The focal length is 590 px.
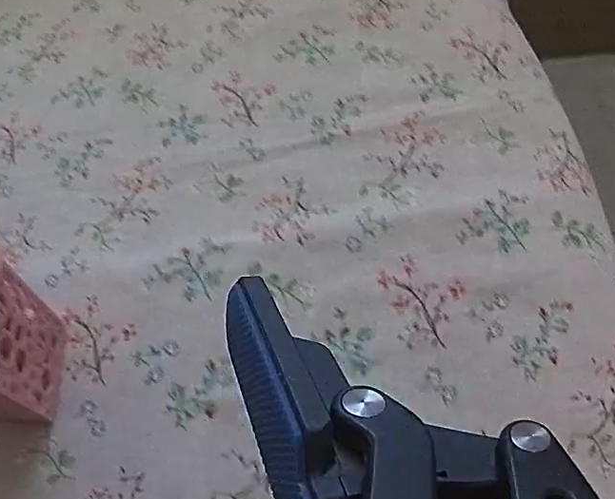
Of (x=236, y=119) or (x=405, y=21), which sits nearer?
(x=236, y=119)

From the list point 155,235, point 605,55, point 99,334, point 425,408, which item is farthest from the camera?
point 605,55

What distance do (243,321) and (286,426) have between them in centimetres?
3.1

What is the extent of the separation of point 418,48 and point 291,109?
122mm

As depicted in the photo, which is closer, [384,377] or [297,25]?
[384,377]

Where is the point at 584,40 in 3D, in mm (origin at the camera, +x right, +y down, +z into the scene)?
(501, -316, 886)

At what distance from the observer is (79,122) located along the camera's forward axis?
0.453 meters

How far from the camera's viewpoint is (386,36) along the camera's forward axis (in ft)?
1.539

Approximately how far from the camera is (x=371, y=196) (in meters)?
0.396

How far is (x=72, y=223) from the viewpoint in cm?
40.4

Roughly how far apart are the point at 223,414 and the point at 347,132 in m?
0.217

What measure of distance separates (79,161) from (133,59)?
0.374 feet

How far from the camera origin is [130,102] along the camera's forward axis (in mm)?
458

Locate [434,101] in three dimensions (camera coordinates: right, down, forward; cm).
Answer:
(10.1, -10.7, 43.1)

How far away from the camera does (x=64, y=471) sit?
31.2cm

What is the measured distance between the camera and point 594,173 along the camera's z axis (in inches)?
30.01

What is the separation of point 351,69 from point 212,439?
29.6 cm

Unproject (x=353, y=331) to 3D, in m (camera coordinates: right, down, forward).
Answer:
(0.029, 0.049, 0.349)

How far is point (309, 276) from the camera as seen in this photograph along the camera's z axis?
36.8 centimetres

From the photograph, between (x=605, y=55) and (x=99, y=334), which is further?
(x=605, y=55)

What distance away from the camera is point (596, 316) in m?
0.335

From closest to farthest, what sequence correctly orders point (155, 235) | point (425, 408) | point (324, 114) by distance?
point (425, 408)
point (155, 235)
point (324, 114)

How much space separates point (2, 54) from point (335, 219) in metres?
0.387
